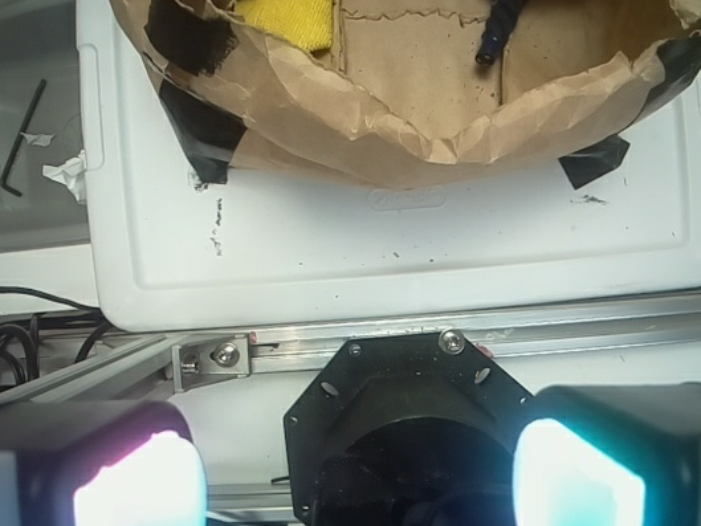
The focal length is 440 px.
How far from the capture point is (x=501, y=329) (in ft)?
0.941

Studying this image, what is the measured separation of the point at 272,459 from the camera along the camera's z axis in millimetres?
279

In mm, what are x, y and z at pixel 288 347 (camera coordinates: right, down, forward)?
(-40, 54, 279)

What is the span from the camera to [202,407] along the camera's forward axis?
0.280 metres

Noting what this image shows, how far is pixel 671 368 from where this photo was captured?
29.5 cm

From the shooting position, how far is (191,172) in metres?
0.284

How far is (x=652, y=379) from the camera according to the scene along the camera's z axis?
0.294 metres

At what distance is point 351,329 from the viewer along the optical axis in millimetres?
282

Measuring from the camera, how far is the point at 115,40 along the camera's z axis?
283 millimetres

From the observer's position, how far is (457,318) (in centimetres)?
28.6
